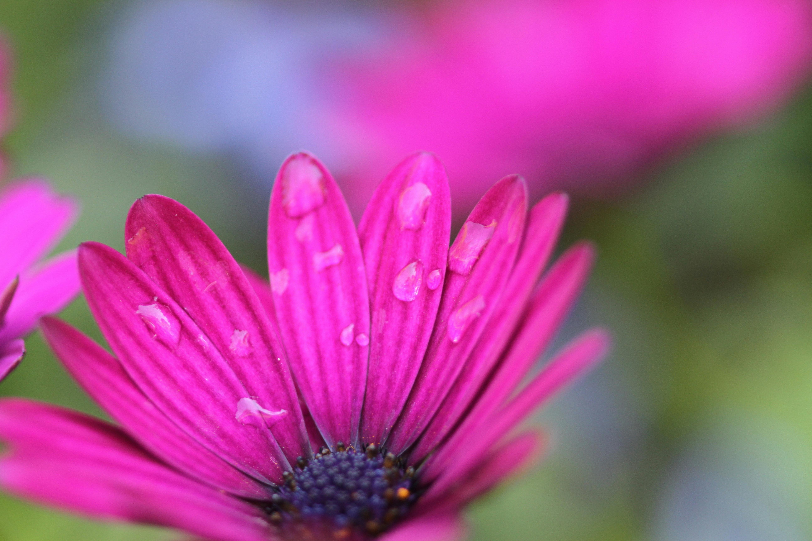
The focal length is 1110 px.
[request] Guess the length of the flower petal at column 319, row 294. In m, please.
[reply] 0.026 metres, roughly.
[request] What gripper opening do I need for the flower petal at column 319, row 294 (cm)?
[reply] About 0.8 centimetres, judging by the image.
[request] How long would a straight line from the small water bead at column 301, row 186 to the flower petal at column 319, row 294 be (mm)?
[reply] 10 millimetres
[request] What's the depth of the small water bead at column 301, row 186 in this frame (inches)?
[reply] That's 3.7 inches.
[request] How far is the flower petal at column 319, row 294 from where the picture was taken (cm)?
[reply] 9.8 centimetres.
